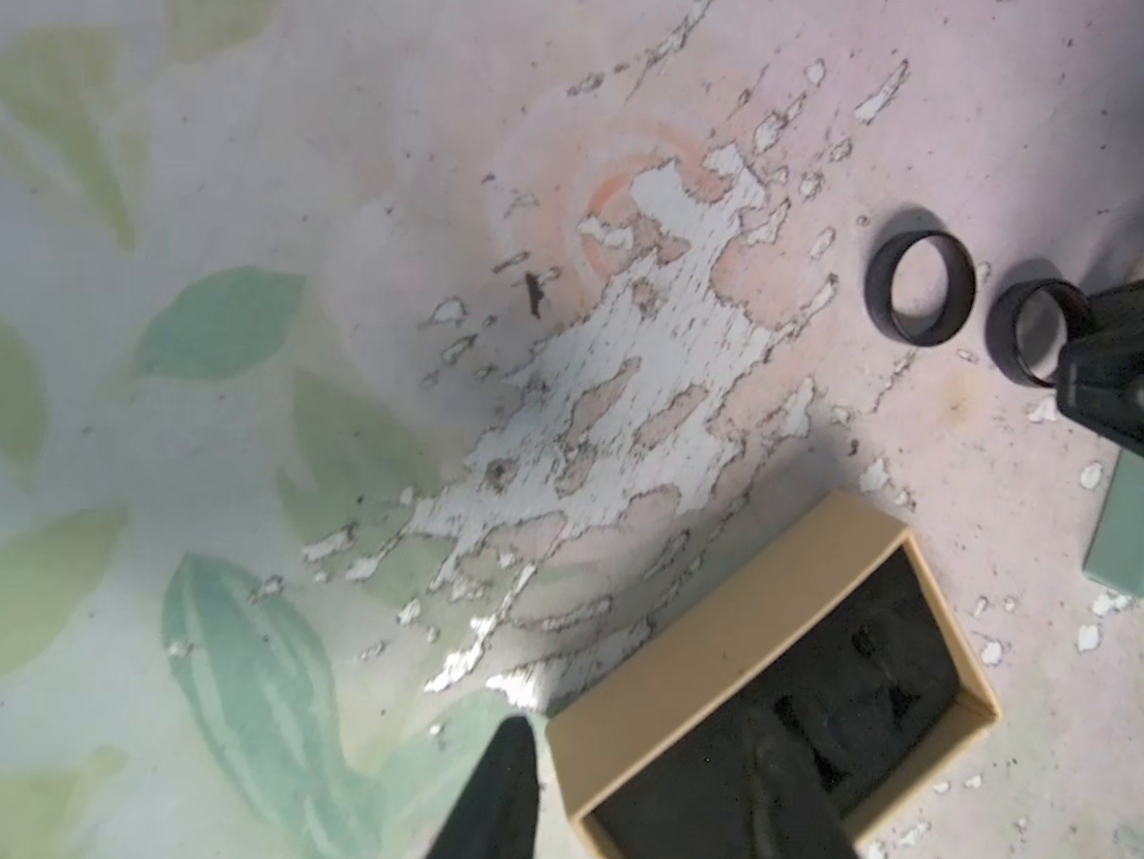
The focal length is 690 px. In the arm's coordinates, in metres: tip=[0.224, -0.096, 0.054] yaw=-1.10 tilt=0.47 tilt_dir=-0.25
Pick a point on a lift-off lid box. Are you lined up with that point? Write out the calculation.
Lift-off lid box: pixel (752, 631)
Going straight down, the gripper lands at: (568, 583)
Offset right in the picture ~ 0.029 m
Offset up in the picture ~ -0.005 m
Picture right, in the arm's axes = (cos(yaw), sin(yaw)) = (cos(-1.10), sin(-1.10)) = (0.454, -0.891)
Picture up, in the arm's axes = (-sin(yaw), cos(yaw)) = (0.891, 0.454)
Move = offset right * picture right + offset up * picture up = 0.029 * (0.454, -0.891) + (-0.005) * (0.891, 0.454) = (0.009, -0.028) m
New position = tip + move = (0.224, -0.096) + (0.009, -0.028) = (0.233, -0.124) m
Length of the move = sqrt(0.009**2 + (-0.028)**2) = 0.029 m
Lined up (within 0.02 m)? 0.029 >= 0.02, so no
